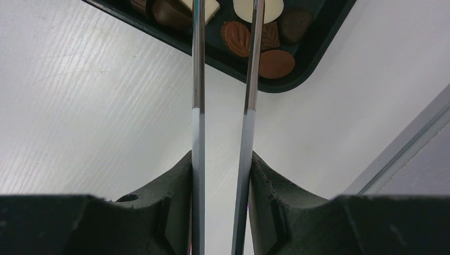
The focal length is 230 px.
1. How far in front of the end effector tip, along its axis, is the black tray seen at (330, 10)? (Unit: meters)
0.117 m or so.
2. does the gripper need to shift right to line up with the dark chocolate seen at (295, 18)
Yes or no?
yes
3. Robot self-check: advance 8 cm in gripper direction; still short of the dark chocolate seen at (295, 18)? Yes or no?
yes
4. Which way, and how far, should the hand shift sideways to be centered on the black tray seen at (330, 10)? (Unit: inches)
Close to 3.6 in to the right.
